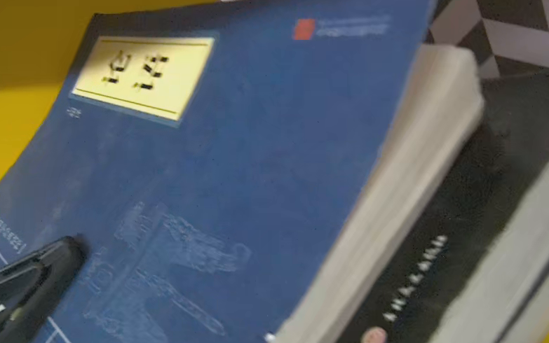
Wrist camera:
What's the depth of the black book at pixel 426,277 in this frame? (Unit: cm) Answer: I'd estimate 14.4 centimeters.
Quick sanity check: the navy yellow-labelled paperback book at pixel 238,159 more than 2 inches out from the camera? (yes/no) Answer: yes
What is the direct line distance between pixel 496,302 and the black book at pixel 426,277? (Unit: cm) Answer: ~2.1 centimeters
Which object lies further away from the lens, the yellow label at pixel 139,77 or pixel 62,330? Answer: The yellow label at pixel 139,77 is more distant.
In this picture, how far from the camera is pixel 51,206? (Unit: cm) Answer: Depth: 18.5 centimeters.
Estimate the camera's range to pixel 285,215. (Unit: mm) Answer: Maybe 134 millimeters.
